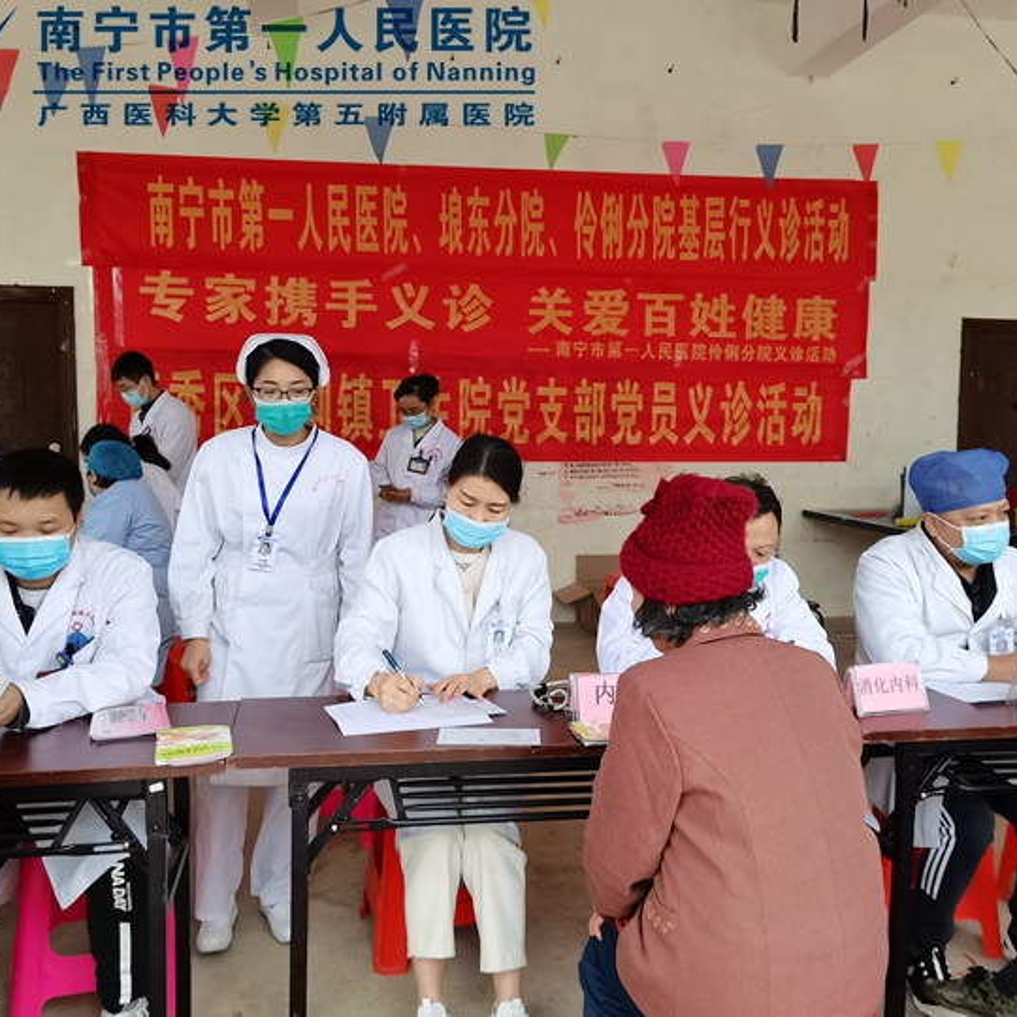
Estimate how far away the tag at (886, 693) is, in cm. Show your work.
Edges: (847, 689), (926, 689)
Physical span ≈ 17.2 cm
Span in the image = 926 - 847 = 79 px
Focal length ≈ 1060 px
Distance from the camera = focal length * physical span / span in the image = 1060 * 17.2 / 79 = 230.8 cm
